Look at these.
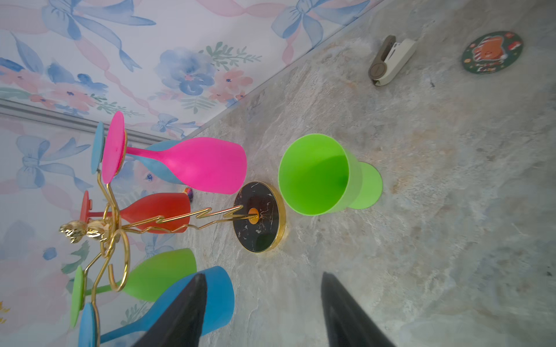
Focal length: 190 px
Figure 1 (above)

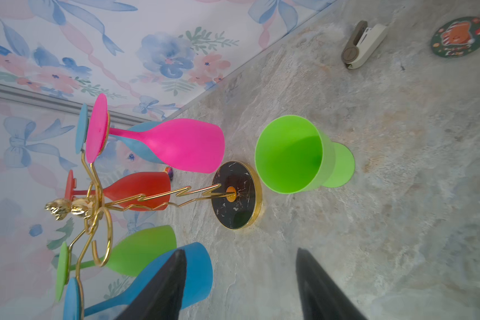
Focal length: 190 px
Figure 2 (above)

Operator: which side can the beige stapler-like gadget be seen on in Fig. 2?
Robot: Right
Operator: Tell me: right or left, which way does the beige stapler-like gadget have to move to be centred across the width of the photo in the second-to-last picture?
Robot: Left
